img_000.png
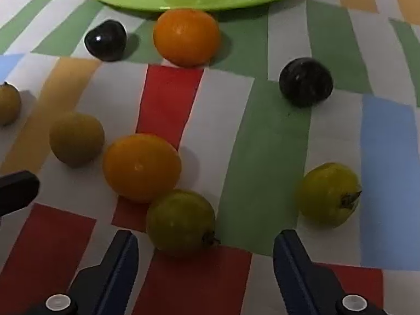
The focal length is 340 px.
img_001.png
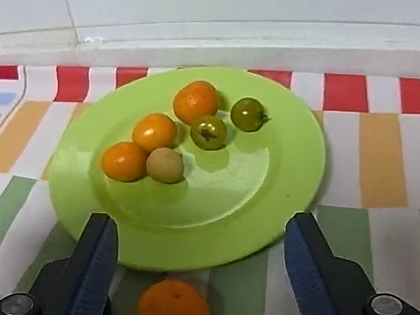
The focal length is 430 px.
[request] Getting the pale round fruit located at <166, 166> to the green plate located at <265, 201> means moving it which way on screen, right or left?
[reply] right
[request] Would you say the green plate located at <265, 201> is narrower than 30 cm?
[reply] yes
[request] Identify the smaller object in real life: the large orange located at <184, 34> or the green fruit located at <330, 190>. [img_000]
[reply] the green fruit
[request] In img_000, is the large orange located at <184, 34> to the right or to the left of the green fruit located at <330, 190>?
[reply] left
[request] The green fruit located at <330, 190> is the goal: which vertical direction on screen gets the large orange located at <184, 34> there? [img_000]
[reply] down
